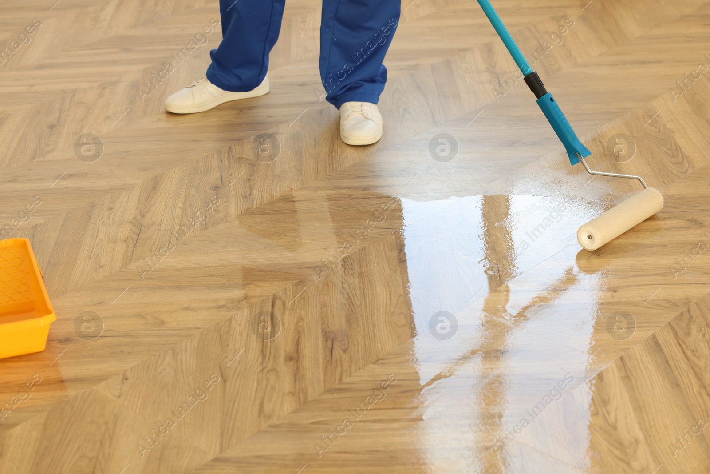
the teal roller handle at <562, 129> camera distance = 204 centimeters
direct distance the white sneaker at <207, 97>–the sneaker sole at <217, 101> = 3 centimeters
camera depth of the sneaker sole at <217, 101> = 250 centimeters
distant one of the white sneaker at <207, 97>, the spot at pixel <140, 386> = The white sneaker at <207, 97>
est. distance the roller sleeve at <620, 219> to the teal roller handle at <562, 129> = 23 centimeters
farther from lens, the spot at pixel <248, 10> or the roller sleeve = The spot at pixel <248, 10>
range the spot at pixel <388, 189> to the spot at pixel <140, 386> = 75 centimeters
